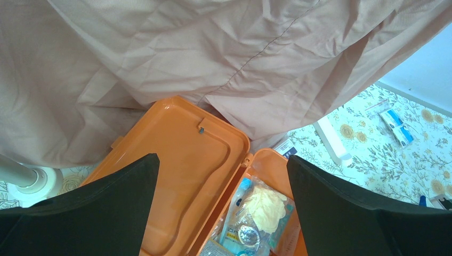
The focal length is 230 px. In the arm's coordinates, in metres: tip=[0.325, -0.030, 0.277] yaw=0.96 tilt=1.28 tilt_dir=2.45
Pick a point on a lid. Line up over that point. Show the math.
Lid: at (200, 146)
Where the gripper would land: (191, 193)
Gap right in the picture ≈ 0.009 m
Gap up in the picture ≈ 0.069 m
Picture right, in the arm's axes = (cos(yaw), sin(yaw)) = (cos(0.96), sin(0.96)) = (0.574, 0.819)
Picture up, in the arm's axes = (-sin(yaw), cos(yaw)) = (-0.819, 0.574)
Move = gap right × picture right + gap up × picture up = 0.009 × (0.574, 0.819) + 0.069 × (-0.819, 0.574) = (-0.051, 0.047) m
Target = tip + move = (0.325, -0.030) + (-0.051, 0.047) = (0.274, 0.017) m
Length of the move = √((-0.051)² + 0.047²) = 0.069 m
Already lined up (within 0.02 m)? 0.069 ≥ 0.02, so no
